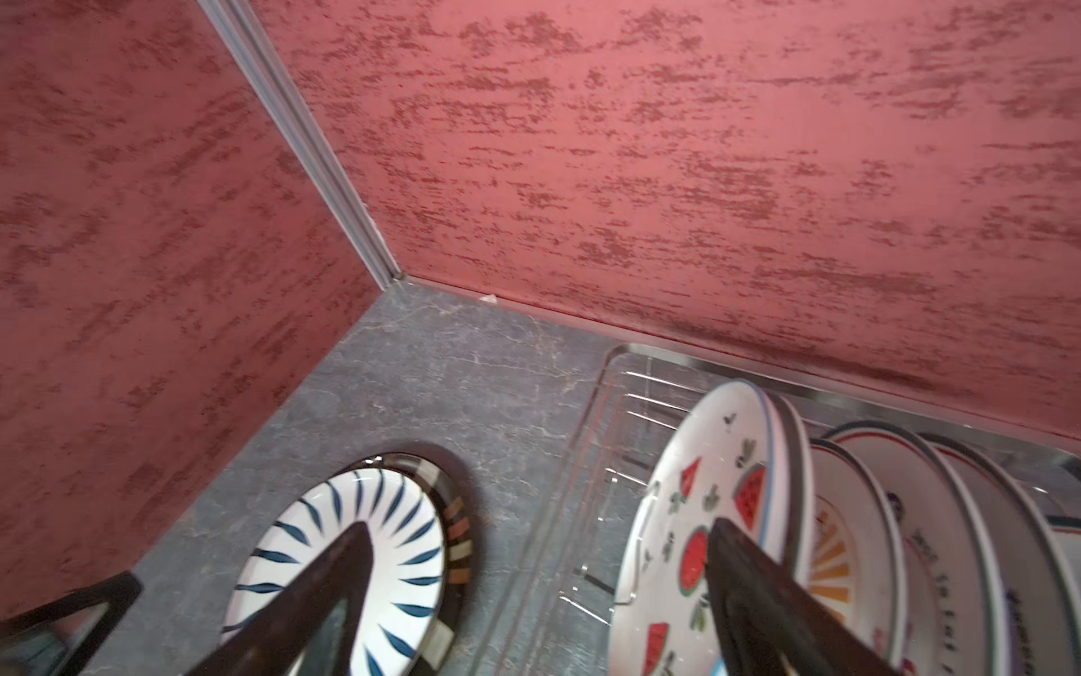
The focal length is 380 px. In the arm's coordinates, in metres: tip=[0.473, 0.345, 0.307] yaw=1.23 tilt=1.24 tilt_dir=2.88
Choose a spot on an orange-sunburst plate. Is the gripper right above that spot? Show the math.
Orange-sunburst plate: at (831, 562)
Spot straight below the gripper: (609, 655)
Gap right in the image ≈ 0.128 m
Gap up in the image ≈ 0.025 m
Image right, in the arm's axes = (cos(yaw), sin(yaw)) = (cos(1.23), sin(1.23)) = (0.334, 0.942)
Image up, in the arm's axes = (-sin(yaw), cos(yaw)) = (-0.942, 0.334)
Move = gap right · image right + gap up · image up = 0.128 · (0.334, 0.942) + 0.025 · (-0.942, 0.334) = (0.019, 0.129) m
Target = tip + move = (0.473, 0.345) + (0.019, 0.129) = (0.492, 0.474) m
Distance to move = √(0.019² + 0.129²) = 0.130 m
Lined up (within 0.02 m)? 0.130 ≥ 0.02, so no
